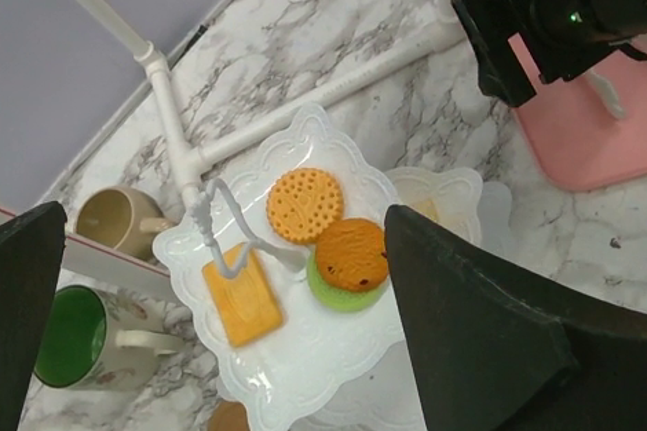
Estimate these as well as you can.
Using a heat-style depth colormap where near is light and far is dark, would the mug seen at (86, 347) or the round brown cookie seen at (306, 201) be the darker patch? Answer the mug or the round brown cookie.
the mug

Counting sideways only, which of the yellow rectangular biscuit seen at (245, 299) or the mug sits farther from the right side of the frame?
the mug

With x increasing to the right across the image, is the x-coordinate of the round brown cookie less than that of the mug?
no

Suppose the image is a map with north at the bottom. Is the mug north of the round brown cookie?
yes

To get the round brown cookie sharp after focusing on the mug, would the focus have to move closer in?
yes

